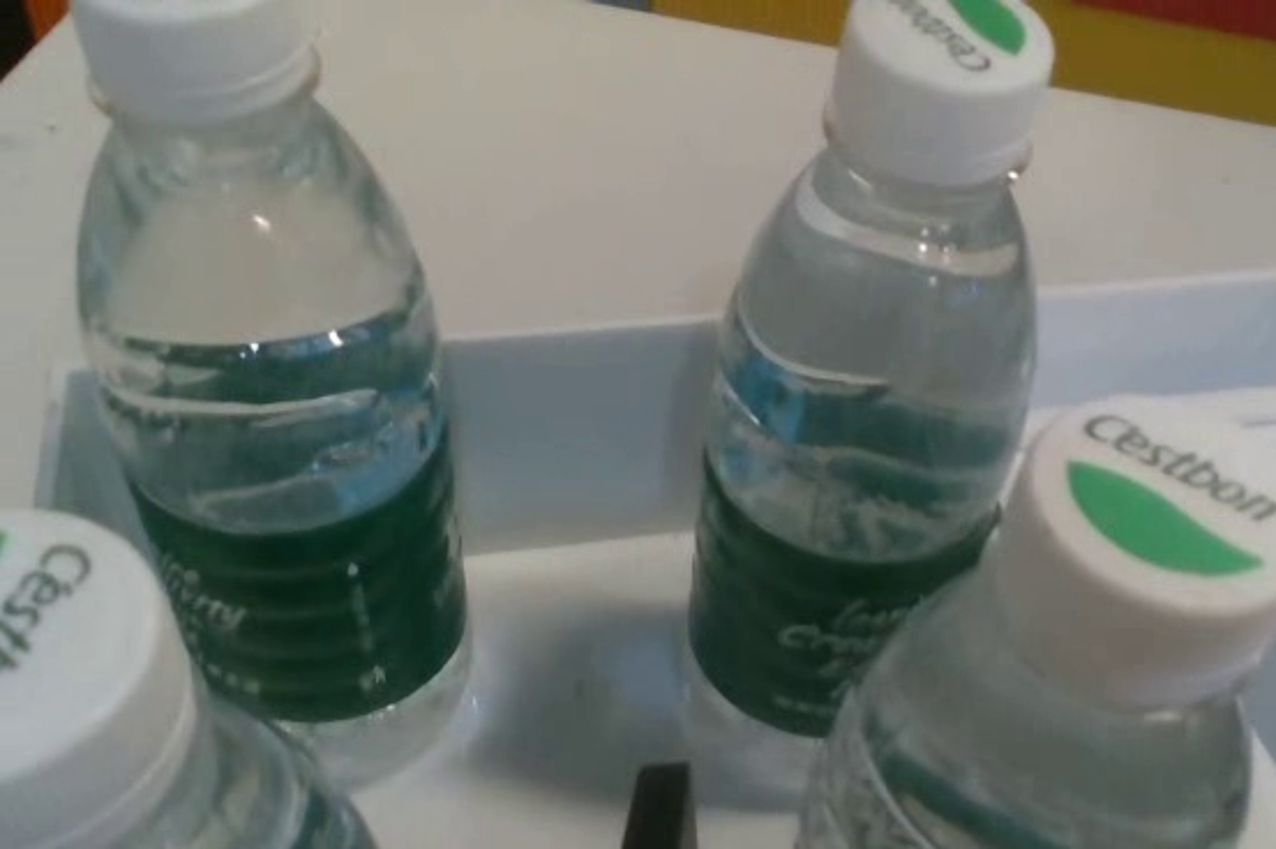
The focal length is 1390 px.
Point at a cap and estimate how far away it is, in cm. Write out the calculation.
Position in the image: (1157, 529)
Endpoints: (1103, 703), (1199, 414)
Size in pixels = √((1199 - 1103)² + (703 - 414)²) = 305 px
True size ≈ 3.4 cm
Depth = focal length · true size / size in pixels = 1390 · 3.4 / 305 = 15.5 cm
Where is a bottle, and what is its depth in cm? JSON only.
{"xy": [264, 351], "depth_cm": 22.4}
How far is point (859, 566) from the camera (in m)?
0.261
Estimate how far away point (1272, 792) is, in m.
0.260
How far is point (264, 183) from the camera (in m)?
0.214
